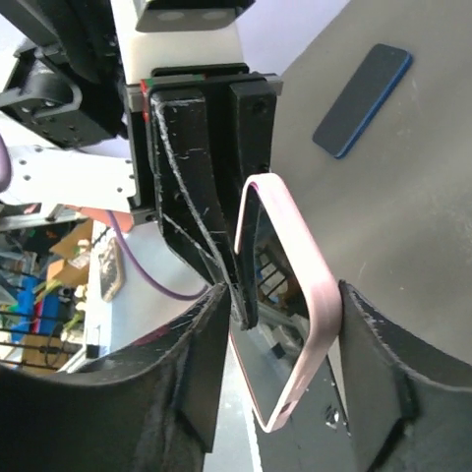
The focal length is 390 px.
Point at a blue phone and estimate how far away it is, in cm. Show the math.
Pixel: (384, 66)
Edges: (325, 149), (397, 48)
Size in the image = √((397 - 325)² + (149 - 48)²) = 124 px
True size ≈ 14.6 cm
Distance from the camera = focal length × true size / size in the image = 390 × 14.6 / 124 = 45.9 cm
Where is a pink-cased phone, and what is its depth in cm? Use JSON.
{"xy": [319, 285], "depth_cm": 12.9}
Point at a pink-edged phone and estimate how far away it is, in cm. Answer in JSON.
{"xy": [279, 353], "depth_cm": 18.3}
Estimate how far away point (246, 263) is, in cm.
19.8
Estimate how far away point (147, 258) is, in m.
0.750
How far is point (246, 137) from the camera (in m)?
0.191
